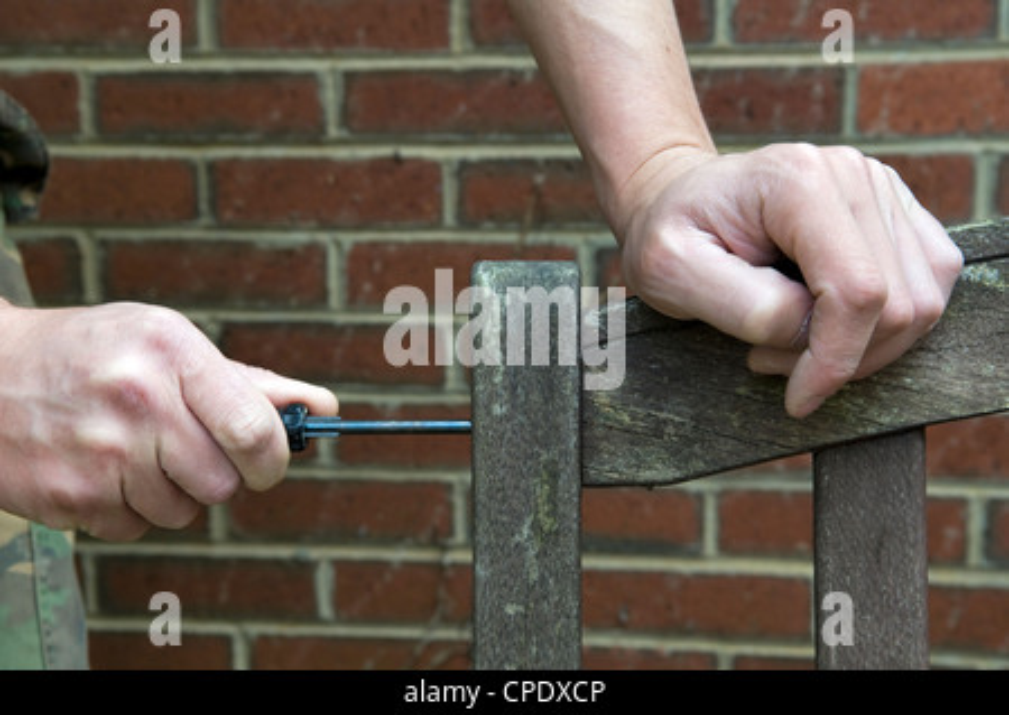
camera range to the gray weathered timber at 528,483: 0.9 m
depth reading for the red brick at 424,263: 1.5 m
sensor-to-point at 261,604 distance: 1.6 m
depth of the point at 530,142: 1.5 m
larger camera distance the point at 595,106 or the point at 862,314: The point at 595,106
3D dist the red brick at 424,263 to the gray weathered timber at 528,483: 0.6 m
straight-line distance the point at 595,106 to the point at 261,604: 0.7 m
